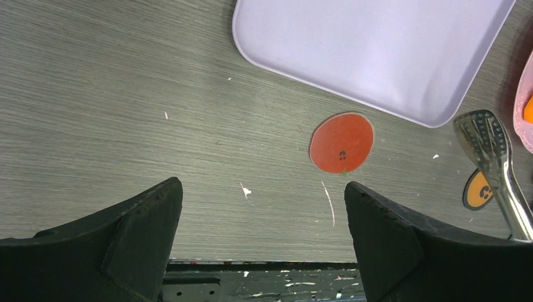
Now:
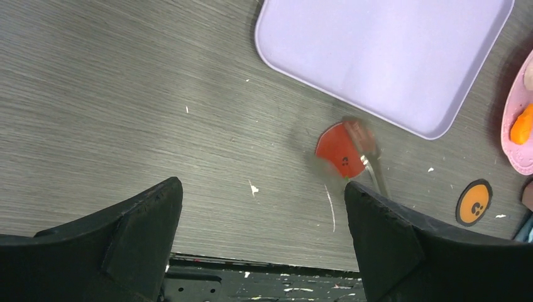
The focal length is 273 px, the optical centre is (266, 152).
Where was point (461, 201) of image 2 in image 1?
[469, 185]
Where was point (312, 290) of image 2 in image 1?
[314, 283]
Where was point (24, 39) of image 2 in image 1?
out of view
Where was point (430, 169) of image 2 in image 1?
[435, 156]
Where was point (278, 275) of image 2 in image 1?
[278, 272]
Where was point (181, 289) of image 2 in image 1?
[179, 293]
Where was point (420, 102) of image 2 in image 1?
[423, 86]
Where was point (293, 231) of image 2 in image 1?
[290, 229]
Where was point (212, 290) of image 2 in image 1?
[211, 292]
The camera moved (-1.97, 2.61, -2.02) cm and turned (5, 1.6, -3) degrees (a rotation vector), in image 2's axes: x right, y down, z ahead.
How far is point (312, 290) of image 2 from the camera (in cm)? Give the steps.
Match in image 1: (314, 283)
Lens distortion: small
With the camera's turn undone = (314, 283) rotated by (-5, -1.6, 3) degrees = (300, 315)
Shift in y = 315 − 290 = 25 px
Pixels from centre = 315 − 152 = 163 px
Depth = (focal length × move down − pixels from centre × move ahead) ÷ shift = (273 × 2.61 − 163 × (-2.02)) ÷ 25 = (712.53 − (-329.26)) ÷ 25 = 1041.79 ÷ 25 = 41.7 cm
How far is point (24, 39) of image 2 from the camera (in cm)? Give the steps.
Match in image 1: out of view, so can't triangulate
Depth ≈ 22.1 cm
